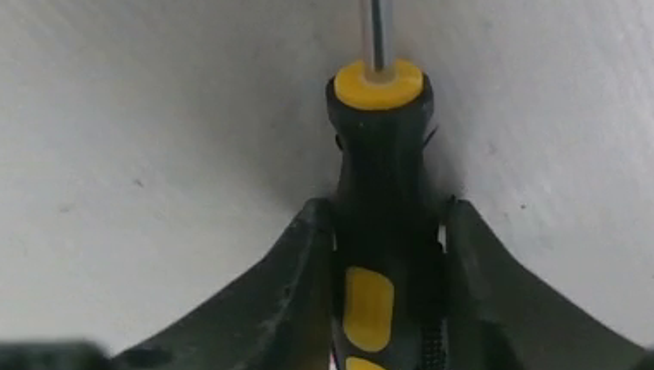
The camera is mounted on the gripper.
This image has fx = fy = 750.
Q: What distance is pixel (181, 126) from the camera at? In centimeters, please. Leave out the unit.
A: 13.9
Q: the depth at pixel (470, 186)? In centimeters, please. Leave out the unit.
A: 14.5
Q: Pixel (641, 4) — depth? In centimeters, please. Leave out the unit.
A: 11.6
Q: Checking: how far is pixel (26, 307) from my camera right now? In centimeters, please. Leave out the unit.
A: 17.7
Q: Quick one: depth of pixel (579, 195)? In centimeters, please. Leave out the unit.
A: 14.5
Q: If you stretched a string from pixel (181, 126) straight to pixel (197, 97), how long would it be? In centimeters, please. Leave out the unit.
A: 0.8
